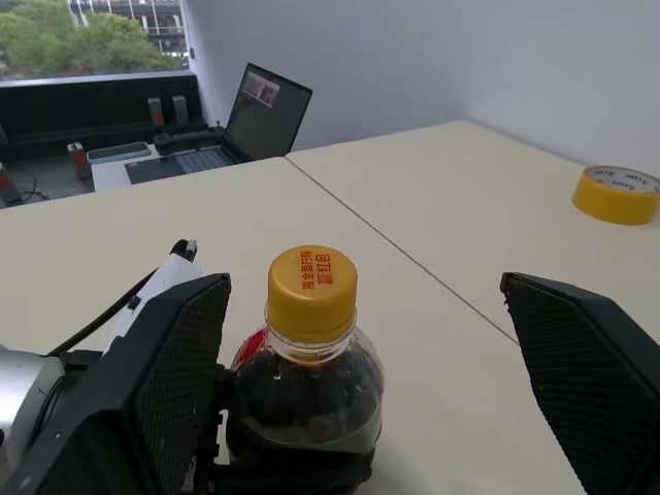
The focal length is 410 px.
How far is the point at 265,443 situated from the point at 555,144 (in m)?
0.70

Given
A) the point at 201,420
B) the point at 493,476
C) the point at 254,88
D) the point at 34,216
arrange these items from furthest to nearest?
the point at 254,88, the point at 34,216, the point at 493,476, the point at 201,420

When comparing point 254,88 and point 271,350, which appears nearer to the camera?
point 271,350

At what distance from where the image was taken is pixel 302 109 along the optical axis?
790 mm

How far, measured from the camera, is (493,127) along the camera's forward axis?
2.463 ft

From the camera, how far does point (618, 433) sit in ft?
0.21

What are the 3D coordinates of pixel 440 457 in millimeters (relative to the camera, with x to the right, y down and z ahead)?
(66, 121, 236)

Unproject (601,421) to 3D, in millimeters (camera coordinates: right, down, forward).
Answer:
(47, 29, 69)

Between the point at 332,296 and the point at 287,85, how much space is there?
2.674ft

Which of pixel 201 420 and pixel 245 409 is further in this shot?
pixel 245 409

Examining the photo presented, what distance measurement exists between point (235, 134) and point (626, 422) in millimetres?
991

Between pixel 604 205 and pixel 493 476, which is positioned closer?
pixel 493 476

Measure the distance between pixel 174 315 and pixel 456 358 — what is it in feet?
0.88

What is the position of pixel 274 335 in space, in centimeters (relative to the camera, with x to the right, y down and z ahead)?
(-1.8, 2.7, 13.0)

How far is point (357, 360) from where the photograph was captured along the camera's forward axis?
0.481 feet

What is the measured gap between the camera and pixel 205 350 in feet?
0.28

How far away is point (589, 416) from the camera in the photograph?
72 mm

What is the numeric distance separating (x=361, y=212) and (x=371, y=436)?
346mm

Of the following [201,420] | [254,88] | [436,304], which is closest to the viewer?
[201,420]

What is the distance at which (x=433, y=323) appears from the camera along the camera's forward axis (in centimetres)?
33.0

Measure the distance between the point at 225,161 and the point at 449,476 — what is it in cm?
84.6

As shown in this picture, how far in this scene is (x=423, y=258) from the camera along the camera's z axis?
40.7cm

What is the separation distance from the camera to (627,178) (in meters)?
0.49
